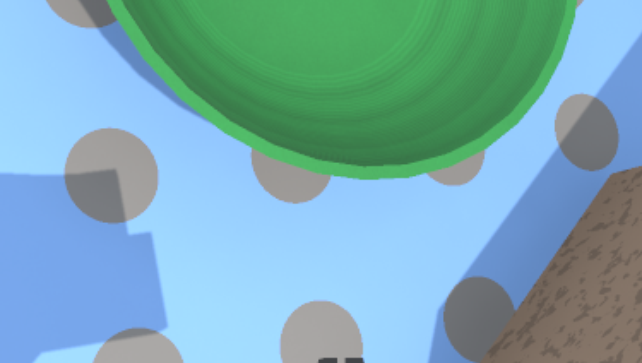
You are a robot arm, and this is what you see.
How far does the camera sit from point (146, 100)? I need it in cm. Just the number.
27.5
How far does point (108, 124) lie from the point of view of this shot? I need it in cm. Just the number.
27.0
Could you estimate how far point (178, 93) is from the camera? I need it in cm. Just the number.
24.7
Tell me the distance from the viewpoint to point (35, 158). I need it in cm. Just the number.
26.2
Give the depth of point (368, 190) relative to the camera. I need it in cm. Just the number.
29.7
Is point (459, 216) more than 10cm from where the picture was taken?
yes
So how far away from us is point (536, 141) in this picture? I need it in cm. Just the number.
32.2
